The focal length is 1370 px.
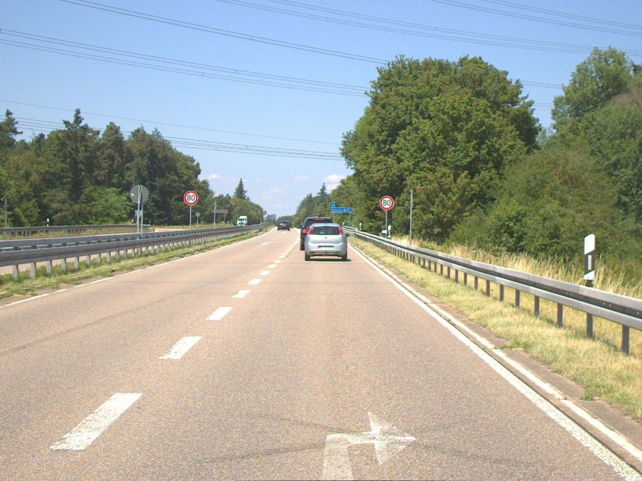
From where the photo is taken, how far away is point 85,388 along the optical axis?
41.7ft

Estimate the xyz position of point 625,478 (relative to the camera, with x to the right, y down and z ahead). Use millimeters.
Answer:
(1837, 1428, 8268)

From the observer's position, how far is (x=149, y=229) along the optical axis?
5453 cm

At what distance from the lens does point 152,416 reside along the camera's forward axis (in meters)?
10.8

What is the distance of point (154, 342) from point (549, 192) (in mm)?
32405

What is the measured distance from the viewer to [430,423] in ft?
34.7

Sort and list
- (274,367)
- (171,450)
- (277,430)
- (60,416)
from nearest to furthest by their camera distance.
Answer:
(171,450), (277,430), (60,416), (274,367)

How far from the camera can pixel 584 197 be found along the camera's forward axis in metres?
49.0

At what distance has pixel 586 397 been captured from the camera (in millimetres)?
12155

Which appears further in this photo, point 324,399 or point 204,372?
point 204,372

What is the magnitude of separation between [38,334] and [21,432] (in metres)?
8.45

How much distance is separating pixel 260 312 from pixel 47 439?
43.2 ft

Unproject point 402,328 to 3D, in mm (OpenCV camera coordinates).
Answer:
(1166, 1263, 19738)

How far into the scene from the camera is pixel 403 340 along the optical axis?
17906 millimetres

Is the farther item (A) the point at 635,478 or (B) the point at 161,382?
(B) the point at 161,382

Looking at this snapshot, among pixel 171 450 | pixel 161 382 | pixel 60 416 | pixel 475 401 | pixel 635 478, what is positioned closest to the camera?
pixel 635 478

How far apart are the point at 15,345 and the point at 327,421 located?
7246 mm

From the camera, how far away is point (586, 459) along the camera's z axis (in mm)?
8938

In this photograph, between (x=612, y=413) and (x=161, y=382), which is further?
(x=161, y=382)

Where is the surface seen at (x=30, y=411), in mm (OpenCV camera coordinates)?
(-2321, 1354, 11016)

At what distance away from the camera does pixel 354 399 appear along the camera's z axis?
470 inches

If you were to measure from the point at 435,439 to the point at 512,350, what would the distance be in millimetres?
6788

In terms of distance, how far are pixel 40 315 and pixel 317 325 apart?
15.4 feet
